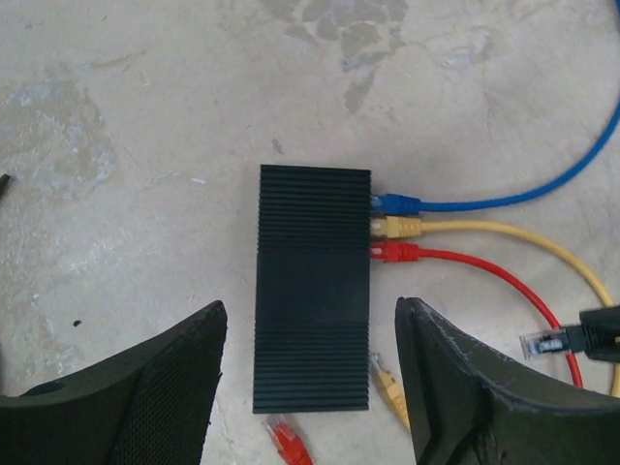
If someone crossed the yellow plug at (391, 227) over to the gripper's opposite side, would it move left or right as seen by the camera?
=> left
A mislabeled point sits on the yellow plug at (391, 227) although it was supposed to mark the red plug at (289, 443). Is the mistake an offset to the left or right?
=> right
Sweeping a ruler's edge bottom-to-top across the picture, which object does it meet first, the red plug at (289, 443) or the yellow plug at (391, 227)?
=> the red plug
